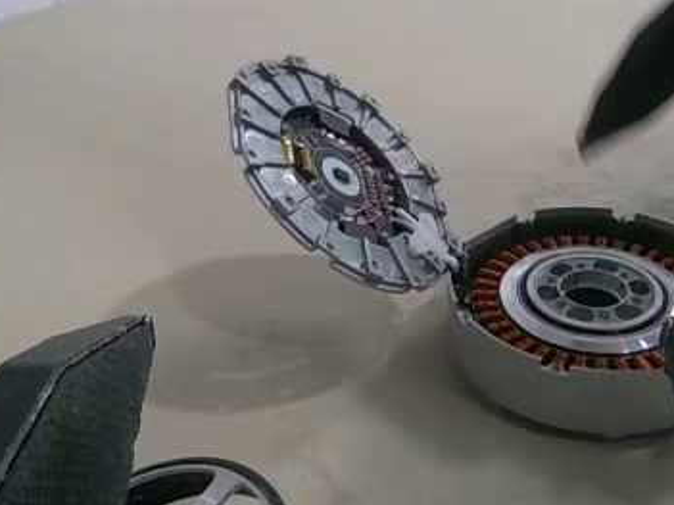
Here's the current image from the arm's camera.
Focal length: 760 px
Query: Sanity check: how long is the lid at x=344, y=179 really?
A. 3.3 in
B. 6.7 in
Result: A.
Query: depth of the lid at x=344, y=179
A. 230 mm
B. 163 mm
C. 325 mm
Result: A.
